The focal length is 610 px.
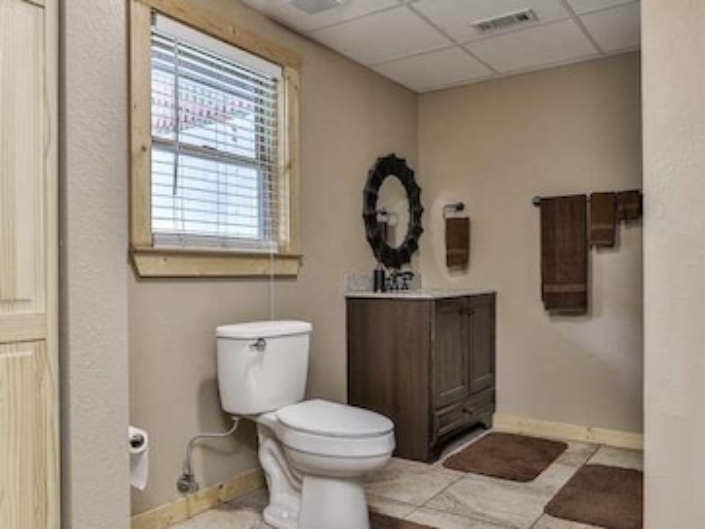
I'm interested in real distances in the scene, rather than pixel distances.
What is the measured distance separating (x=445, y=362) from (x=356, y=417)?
1.10 meters

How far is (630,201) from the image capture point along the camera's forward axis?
3608mm

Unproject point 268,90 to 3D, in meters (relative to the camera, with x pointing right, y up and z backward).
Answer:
(-0.42, 0.87, -3.06)

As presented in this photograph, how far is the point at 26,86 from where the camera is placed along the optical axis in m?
1.41

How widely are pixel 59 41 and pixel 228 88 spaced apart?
140 cm

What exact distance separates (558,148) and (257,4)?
2057 mm

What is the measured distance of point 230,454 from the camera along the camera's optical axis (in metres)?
2.80

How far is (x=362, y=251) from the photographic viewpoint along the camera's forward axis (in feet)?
12.3

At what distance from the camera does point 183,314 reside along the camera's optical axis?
8.49 ft

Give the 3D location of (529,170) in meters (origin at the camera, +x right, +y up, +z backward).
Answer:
(1.13, 0.60, -3.99)

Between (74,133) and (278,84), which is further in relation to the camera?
(278,84)

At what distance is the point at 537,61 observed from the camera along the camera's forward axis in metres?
3.78

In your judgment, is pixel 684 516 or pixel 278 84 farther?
pixel 278 84

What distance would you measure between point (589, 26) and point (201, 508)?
304 centimetres

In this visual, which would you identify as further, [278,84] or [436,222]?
[436,222]

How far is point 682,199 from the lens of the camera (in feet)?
6.69

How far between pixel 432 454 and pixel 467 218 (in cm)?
161

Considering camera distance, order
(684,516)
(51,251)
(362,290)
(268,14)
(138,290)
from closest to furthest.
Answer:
(51,251)
(684,516)
(138,290)
(268,14)
(362,290)

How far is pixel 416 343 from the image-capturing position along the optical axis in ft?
10.9

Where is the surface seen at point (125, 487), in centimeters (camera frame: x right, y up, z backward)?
(-61, -60, -161)

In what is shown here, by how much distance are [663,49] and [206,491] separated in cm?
247

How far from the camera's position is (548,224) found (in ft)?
12.5

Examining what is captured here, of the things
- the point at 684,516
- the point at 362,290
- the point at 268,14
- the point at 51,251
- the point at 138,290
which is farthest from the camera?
the point at 362,290
